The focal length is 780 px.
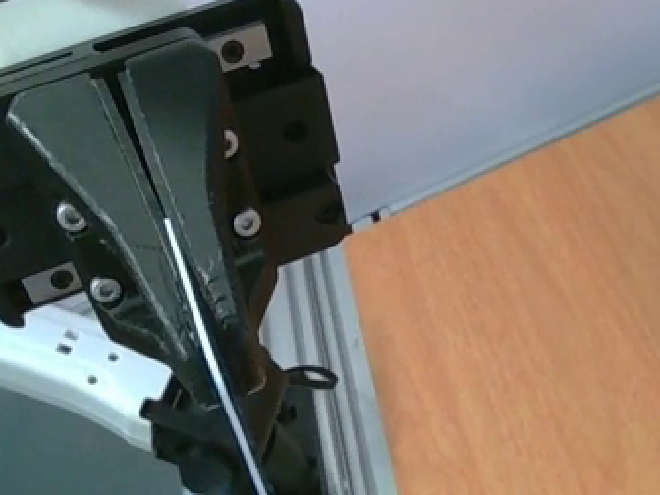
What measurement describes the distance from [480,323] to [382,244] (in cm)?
14.2

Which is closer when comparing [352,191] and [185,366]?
[185,366]

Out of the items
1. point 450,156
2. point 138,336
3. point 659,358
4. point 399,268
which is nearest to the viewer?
point 138,336

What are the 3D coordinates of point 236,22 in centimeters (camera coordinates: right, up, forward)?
(-2.3, 5.4, 19.1)

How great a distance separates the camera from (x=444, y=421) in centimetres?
54.4

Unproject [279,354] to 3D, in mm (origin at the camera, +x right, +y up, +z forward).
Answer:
(-43, -92, 658)

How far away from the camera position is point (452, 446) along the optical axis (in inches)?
20.73

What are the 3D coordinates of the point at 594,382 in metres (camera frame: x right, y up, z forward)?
(0.177, -0.091, 0.514)

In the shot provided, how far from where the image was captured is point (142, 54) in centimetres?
16.9

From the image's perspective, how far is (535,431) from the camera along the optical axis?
1.663ft

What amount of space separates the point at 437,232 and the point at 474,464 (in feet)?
0.753

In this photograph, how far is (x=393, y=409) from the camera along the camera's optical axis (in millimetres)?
570

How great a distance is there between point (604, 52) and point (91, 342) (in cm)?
51.9

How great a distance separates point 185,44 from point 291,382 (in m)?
0.464

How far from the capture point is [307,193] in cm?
20.6

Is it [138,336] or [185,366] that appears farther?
[138,336]

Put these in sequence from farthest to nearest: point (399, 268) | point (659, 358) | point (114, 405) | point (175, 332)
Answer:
point (399, 268) > point (659, 358) > point (114, 405) > point (175, 332)

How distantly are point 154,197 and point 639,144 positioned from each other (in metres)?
0.576

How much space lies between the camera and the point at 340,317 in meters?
0.658

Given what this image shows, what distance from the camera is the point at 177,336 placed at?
13.1 centimetres

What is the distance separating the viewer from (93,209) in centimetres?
14.5

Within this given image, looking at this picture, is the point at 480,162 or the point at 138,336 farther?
the point at 480,162
